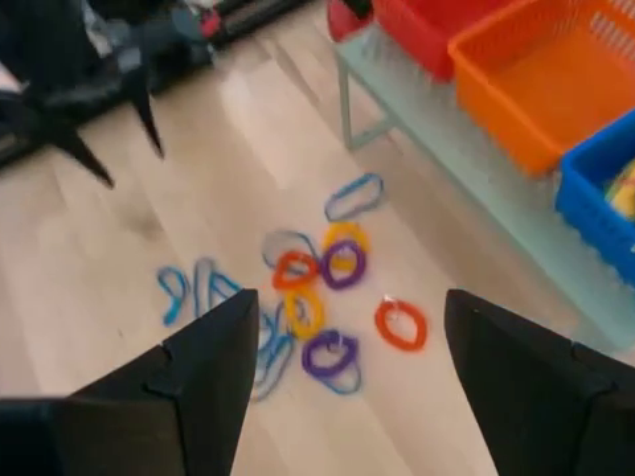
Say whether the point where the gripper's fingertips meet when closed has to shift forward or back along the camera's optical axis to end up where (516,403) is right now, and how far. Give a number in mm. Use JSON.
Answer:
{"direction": "back", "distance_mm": 34}

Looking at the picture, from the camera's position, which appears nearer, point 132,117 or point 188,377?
point 188,377

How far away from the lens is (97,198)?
1.773ft

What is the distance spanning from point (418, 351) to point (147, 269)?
312mm

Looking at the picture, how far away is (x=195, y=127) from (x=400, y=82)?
30.9 centimetres

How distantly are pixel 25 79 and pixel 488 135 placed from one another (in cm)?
35.2

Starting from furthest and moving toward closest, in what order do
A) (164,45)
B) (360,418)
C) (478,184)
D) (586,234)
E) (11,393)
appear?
(164,45) → (11,393) → (360,418) → (478,184) → (586,234)

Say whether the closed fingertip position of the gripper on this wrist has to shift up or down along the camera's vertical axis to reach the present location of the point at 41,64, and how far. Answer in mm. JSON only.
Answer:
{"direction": "up", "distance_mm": 145}

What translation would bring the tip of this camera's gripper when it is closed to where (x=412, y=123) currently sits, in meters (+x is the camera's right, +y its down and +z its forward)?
(0.066, -0.111, 0.236)

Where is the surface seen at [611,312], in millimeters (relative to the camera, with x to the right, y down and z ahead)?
(187, 47, 269)

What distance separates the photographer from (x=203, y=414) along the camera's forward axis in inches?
2.67

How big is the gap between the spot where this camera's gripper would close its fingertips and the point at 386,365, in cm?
33.2

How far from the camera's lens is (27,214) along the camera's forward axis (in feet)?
1.784

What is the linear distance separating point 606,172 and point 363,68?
207 mm

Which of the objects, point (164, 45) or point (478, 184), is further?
point (164, 45)

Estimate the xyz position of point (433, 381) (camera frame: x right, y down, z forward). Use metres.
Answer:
(0.110, 0.137, 0.407)

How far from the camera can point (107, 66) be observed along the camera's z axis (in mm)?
345

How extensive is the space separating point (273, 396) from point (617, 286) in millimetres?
304

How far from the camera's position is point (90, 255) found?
508 mm

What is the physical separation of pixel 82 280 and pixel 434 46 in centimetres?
44.6

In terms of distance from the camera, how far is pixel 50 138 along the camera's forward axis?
0.346 m

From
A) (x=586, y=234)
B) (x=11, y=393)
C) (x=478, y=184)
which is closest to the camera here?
(x=586, y=234)

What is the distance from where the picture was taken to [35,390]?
0.452m

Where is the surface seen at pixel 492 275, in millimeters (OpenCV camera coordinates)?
(181, 39, 440)

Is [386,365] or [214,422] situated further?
[386,365]

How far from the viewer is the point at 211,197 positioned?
20.45 inches

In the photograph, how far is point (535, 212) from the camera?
0.301 meters
